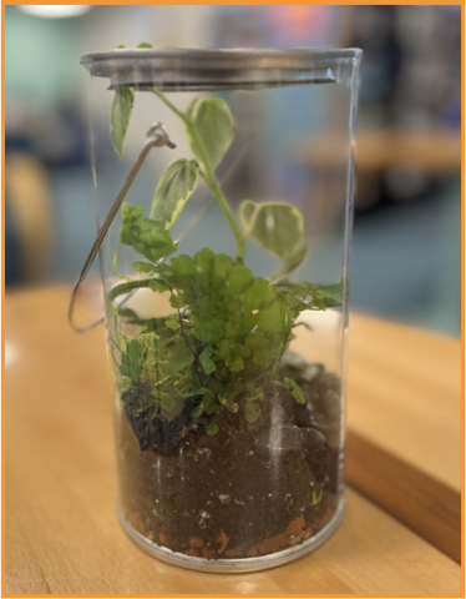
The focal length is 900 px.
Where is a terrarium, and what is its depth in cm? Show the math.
Position in the image: (227, 295)
Edges: (223, 51), (231, 568)
Size in pixels = √((231 - 223)² + (568 - 51)²) = 517 px
Real size ≈ 19.4 cm
Distance = focal length · real size / size in pixels = 900 · 19.4 / 517 = 33.8 cm
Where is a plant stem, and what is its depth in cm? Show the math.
Position in the image: (208, 175)
Edges: (156, 87), (243, 262)
Size in pixels = √((243 - 156)² + (262 - 87)²) = 195 px
Real size ≈ 7.8 cm
Distance = focal length · real size / size in pixels = 900 · 7.8 / 195 = 36.0 cm
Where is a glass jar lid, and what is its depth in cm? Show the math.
Position in the image: (218, 68)
Edges: (86, 68), (360, 55)
Size in pixels = √((360 - 86)² + (68 - 55)²) = 274 px
Real size ≈ 9.4 cm
Distance = focal length · real size / size in pixels = 900 · 9.4 / 274 = 30.9 cm
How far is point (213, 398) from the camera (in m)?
0.323
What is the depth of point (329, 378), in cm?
37.0
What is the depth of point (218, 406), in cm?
32.3
